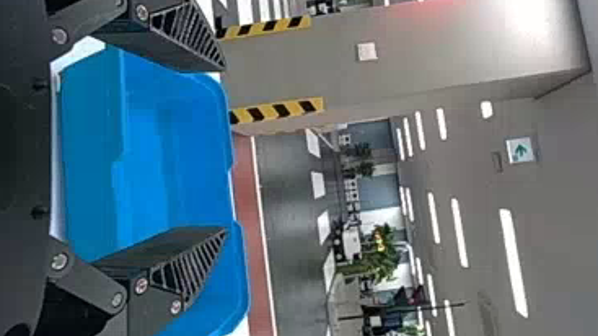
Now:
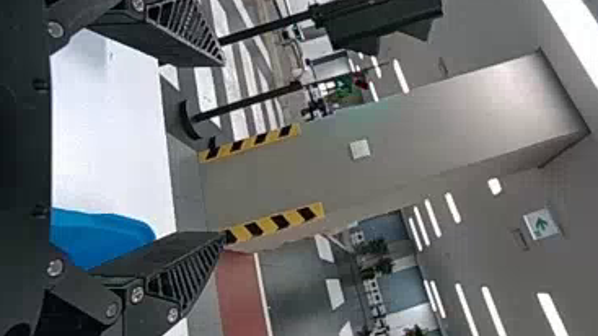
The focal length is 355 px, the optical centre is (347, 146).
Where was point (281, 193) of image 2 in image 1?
[284, 83]
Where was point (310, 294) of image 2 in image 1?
[296, 182]
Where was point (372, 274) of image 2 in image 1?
[353, 175]
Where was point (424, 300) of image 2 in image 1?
[397, 204]
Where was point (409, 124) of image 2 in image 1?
[420, 35]
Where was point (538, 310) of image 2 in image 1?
[497, 224]
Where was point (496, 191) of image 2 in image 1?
[486, 115]
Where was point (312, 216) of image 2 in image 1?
[311, 109]
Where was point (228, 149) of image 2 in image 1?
[236, 31]
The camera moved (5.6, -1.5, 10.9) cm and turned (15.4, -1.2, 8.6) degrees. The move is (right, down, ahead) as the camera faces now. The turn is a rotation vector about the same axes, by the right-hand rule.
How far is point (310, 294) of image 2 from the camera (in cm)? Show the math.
Same point in image 1: (296, 182)
Lens distortion: small
Without the rotation = (296, 182) rotated by (-15.4, 1.2, -8.6) degrees = (314, 290)
Parallax in x = 314 - 310 = 4 px, too small to triangulate
Depth ≈ 502.5 cm
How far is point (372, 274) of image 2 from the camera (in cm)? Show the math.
Same point in image 1: (353, 175)
Lens distortion: small
Without the rotation = (353, 175) rotated by (-15.4, 1.2, -8.6) degrees = (373, 273)
Parallax in x = 373 - 372 = 1 px, too small to triangulate
Depth ≈ 1084.4 cm
